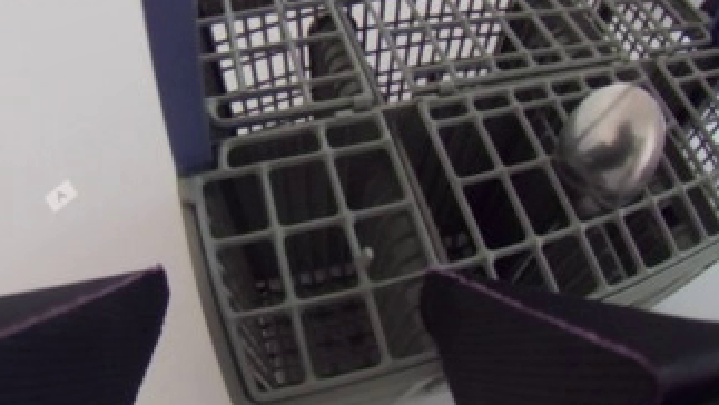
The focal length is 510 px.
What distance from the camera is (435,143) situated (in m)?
0.15

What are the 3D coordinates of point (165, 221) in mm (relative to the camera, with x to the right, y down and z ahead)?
(-101, 11, 251)

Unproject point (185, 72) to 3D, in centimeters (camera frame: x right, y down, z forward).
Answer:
(-3.6, -2.7, 9.9)

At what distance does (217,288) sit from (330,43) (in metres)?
0.09

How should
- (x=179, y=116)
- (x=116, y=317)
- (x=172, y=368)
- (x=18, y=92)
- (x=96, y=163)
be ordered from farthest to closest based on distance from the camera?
(x=18, y=92) > (x=96, y=163) > (x=172, y=368) > (x=179, y=116) > (x=116, y=317)

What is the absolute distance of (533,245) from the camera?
132 mm

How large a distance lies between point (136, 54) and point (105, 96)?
4.0 centimetres

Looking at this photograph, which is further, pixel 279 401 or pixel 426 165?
pixel 426 165

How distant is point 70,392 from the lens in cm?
6.2

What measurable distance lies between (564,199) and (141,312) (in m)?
0.11

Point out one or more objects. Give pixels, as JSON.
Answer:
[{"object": "basket", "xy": [270, 377]}]

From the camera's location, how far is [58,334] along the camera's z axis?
0.06m

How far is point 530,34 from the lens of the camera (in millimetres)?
175

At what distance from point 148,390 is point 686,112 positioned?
254mm

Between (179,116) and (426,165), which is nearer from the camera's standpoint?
(179,116)

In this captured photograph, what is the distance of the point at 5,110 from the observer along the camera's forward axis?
0.925 ft

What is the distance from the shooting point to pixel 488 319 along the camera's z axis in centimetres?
8.3

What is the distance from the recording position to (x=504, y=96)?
15.3 cm
